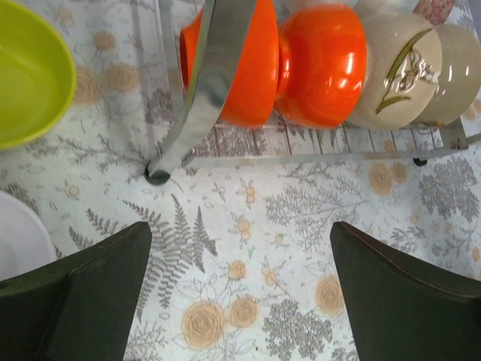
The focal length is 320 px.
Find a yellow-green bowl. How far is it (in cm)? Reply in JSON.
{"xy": [1, 67], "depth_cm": 24.9}
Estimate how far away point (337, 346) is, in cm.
34.4
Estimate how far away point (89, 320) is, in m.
0.090
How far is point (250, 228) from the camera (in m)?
0.328
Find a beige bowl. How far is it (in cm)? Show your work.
Position in the image: (464, 56)
Endpoints: (442, 125), (465, 29)
Span in the image = sqrt((465 - 442)^2 + (125 - 29)^2) = 99 px
True span: about 9.4 cm
Distance from the camera = focal length * true span / span in the image = 320 * 9.4 / 99 = 30.4 cm
